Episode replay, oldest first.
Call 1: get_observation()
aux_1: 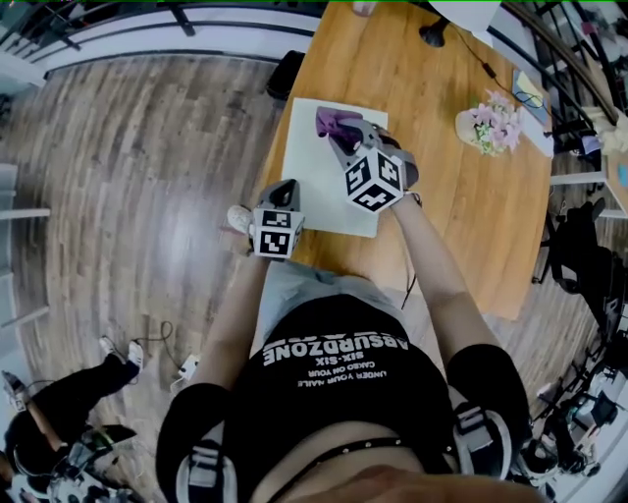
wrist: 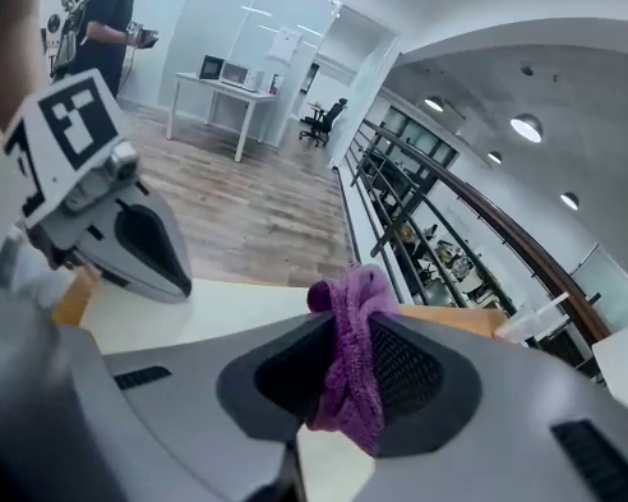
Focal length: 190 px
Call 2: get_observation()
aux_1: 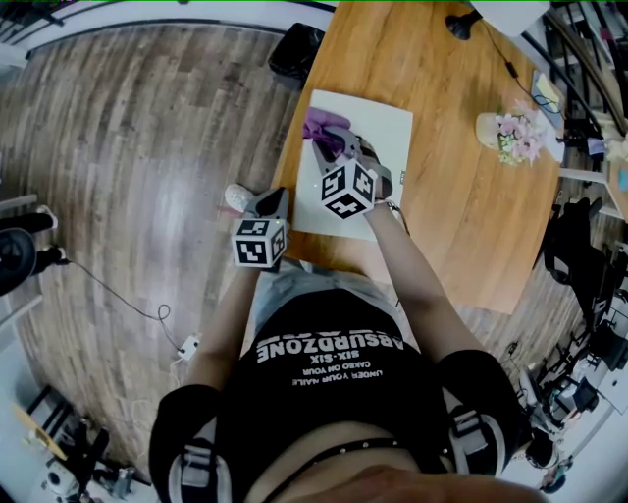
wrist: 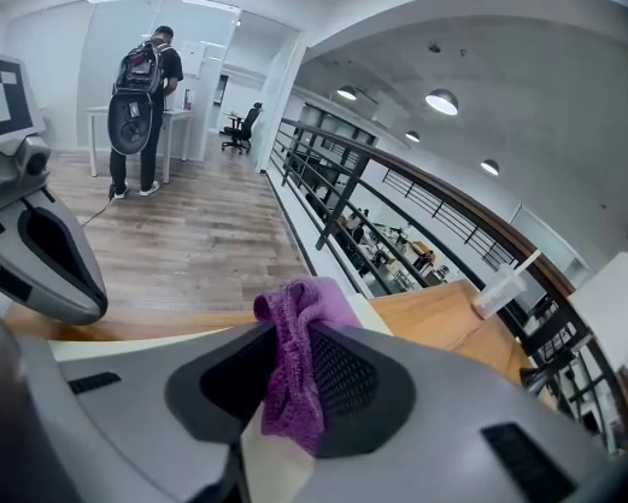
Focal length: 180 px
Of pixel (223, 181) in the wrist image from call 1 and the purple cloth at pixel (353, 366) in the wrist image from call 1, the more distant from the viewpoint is pixel (223, 181) in the wrist image from call 1.
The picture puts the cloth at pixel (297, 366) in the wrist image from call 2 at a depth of 10 centimetres.
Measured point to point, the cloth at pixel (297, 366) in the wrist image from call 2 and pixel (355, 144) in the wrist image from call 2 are 144 centimetres apart.
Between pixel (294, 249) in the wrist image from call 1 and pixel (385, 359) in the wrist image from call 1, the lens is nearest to pixel (385, 359) in the wrist image from call 1.
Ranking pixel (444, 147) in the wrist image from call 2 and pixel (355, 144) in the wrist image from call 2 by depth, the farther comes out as pixel (444, 147) in the wrist image from call 2.
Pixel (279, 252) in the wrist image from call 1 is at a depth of 145 centimetres.
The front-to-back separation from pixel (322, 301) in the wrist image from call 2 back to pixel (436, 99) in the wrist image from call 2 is 182 centimetres.
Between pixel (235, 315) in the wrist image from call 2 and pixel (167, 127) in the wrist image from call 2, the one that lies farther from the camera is pixel (167, 127) in the wrist image from call 2.
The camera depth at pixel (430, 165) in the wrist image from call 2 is 525 centimetres.
